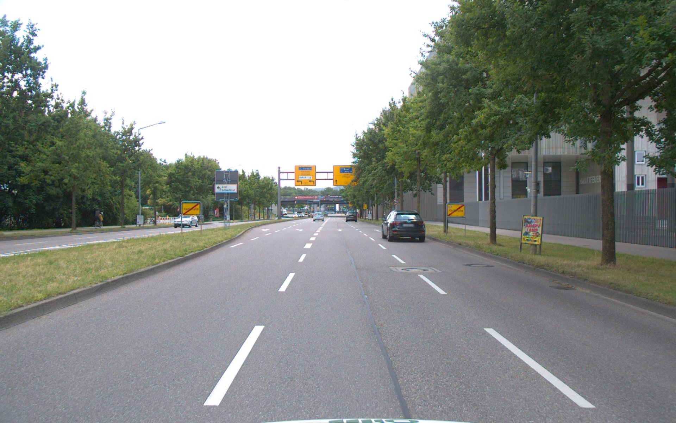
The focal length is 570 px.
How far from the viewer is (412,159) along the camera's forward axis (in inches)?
1711

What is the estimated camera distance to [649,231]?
2393 cm

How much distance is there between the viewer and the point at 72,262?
1278 cm

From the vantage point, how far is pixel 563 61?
11507mm

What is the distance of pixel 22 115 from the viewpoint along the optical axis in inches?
1237

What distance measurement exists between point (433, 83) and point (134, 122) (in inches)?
1521

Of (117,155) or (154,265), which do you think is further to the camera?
(117,155)

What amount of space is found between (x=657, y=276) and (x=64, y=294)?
11.1 meters

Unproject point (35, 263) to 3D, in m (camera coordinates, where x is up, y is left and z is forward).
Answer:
(-1.22, 7.16, 13.22)

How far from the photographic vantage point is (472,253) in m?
19.4

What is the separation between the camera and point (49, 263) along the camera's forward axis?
519 inches

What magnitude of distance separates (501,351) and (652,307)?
13.9 feet

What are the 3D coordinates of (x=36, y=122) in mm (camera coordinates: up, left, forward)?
(4470, 16903, 31281)

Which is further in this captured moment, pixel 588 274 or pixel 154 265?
pixel 154 265

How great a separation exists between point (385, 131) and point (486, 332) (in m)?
40.0

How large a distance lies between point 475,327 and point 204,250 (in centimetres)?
1258

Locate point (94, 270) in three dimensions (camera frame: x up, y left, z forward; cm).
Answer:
(-118, 491, 1122)

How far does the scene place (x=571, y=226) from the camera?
31570 mm

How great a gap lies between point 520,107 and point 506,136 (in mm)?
3559

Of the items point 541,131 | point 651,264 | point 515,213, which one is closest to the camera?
point 651,264

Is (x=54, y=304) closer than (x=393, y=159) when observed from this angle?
Yes

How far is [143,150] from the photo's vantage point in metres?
54.7

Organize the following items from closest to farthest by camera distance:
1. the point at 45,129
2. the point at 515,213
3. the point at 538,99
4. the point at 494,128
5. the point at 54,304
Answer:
the point at 54,304
the point at 538,99
the point at 494,128
the point at 45,129
the point at 515,213
